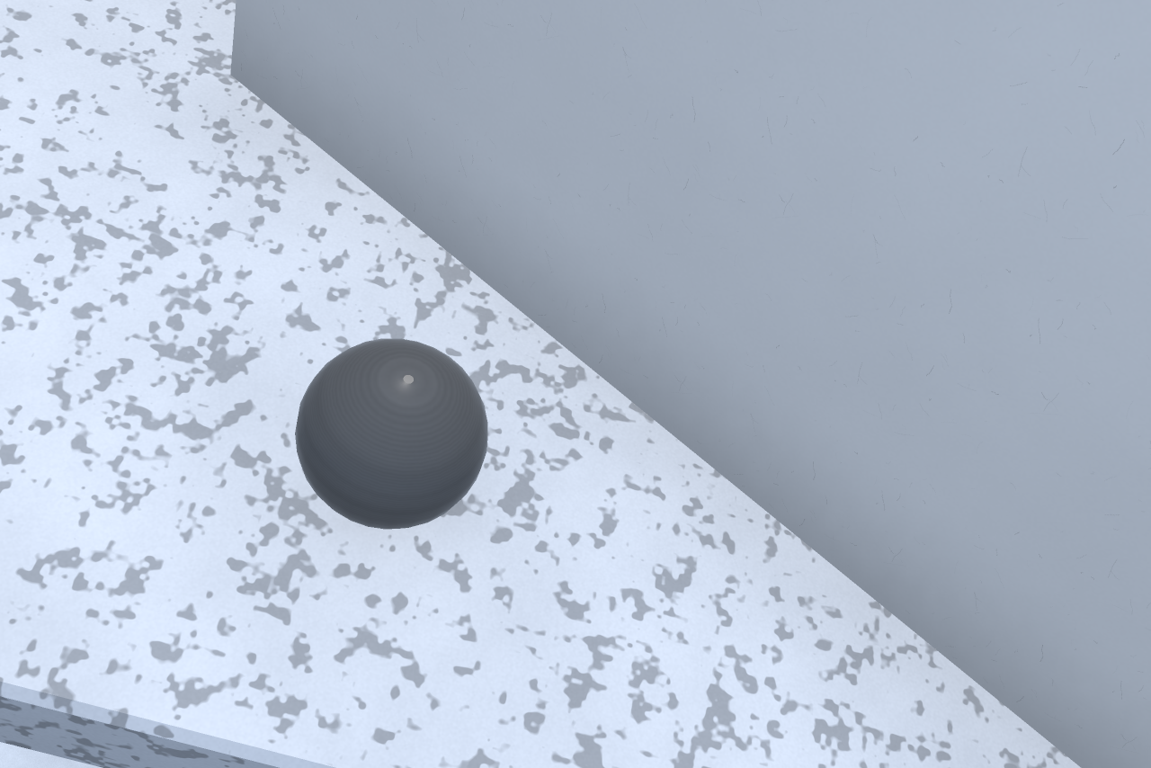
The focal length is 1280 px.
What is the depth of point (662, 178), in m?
0.27
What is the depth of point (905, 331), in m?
0.25
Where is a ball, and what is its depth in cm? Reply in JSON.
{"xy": [391, 433], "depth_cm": 24.7}
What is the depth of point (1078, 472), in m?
0.24
